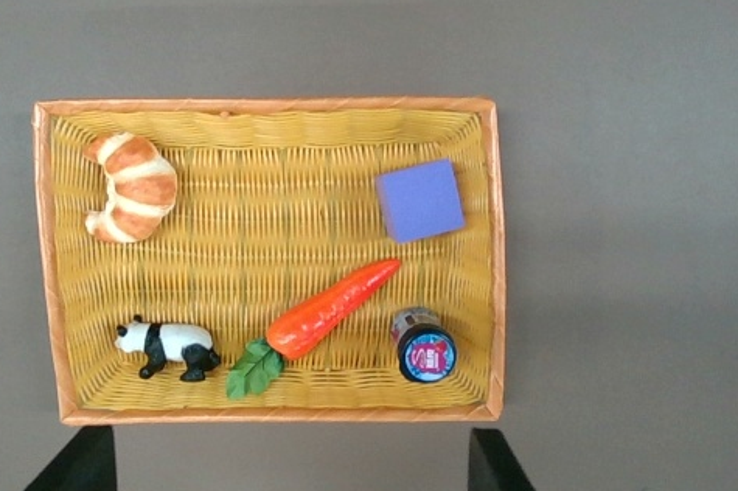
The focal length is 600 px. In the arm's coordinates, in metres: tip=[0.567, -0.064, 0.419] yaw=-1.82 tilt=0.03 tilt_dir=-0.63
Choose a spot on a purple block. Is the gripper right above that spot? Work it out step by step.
Purple block: pixel (420, 195)
Spot straight below the gripper: (314, 276)
Gap right in the image ≈ 0.092 m
Gap up in the image ≈ 0.076 m
Image right, in the arm's axes = (cos(yaw), sin(yaw)) = (cos(-1.82), sin(-1.82)) = (-0.247, -0.969)
Image up, in the arm's axes = (-sin(yaw), cos(yaw)) = (0.969, -0.247)
Move = gap right · image right + gap up · image up = 0.092 · (-0.247, -0.969) + 0.076 · (0.969, -0.247) = (0.051, -0.108) m
New position = tip + move = (0.567, -0.064) + (0.051, -0.108) = (0.618, -0.172) m
Length of the move = √(0.051² + (-0.108)²) = 0.119 m
Lined up (within 0.02 m)? 0.119 ≥ 0.02, so no
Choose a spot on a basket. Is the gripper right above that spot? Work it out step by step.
Basket: pixel (278, 215)
Spot straight below the gripper: (314, 276)
Gap right in the image ≈ -0.034 m
Gap up in the image ≈ 0.060 m
Image right, in the arm's axes = (cos(yaw), sin(yaw)) = (cos(-1.82), sin(-1.82)) = (-0.247, -0.969)
Image up, in the arm's axes = (-sin(yaw), cos(yaw)) = (0.969, -0.247)
Move = gap right · image right + gap up · image up = -0.034 · (-0.247, -0.969) + 0.060 · (0.969, -0.247) = (0.067, 0.018) m
New position = tip + move = (0.567, -0.064) + (0.067, 0.018) = (0.634, -0.046) m
Length of the move = √(0.067² + 0.018²) = 0.069 m
Lined up (within 0.02 m)? 0.069 ≥ 0.02, so no
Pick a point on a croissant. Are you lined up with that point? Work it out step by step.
Croissant: pixel (140, 174)
Spot straight below the gripper: (314, 276)
Gap right in the image ≈ -0.149 m
Gap up in the image ≈ 0.098 m
Image right, in the arm's axes = (cos(yaw), sin(yaw)) = (cos(-1.82), sin(-1.82)) = (-0.247, -0.969)
Image up, in the arm's axes = (-sin(yaw), cos(yaw)) = (0.969, -0.247)
Move = gap right · image right + gap up · image up = -0.149 · (-0.247, -0.969) + 0.098 · (0.969, -0.247) = (0.132, 0.120) m
New position = tip + move = (0.567, -0.064) + (0.132, 0.120) = (0.699, 0.056) m
Length of the move = √(0.132² + 0.120²) = 0.178 m
Lined up (within 0.02 m)? 0.178 ≥ 0.02, so no
